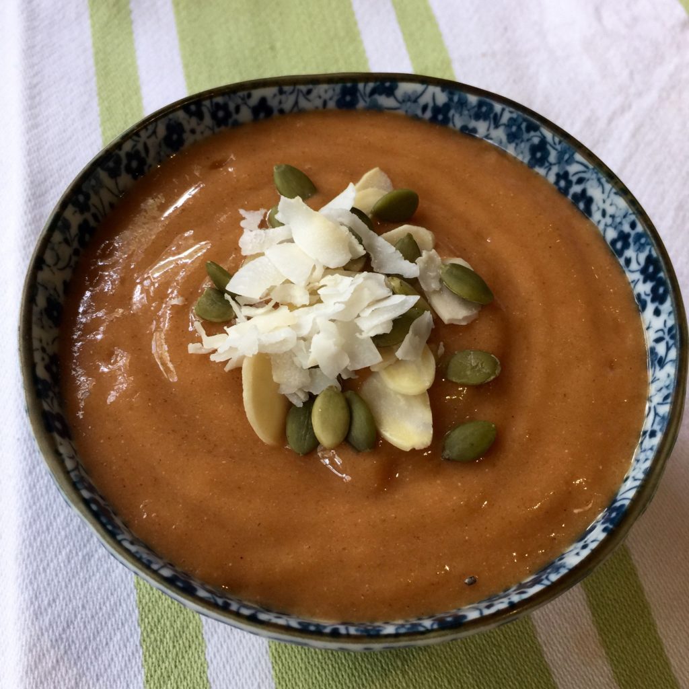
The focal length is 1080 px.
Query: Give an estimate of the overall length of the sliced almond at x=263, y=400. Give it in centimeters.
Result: 1.7 cm
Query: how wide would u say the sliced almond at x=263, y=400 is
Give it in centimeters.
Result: 0.7 cm
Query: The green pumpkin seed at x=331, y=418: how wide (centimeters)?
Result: 0.7 cm
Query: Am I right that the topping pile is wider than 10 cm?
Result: no
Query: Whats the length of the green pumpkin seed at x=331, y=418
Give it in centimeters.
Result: 1.2 cm
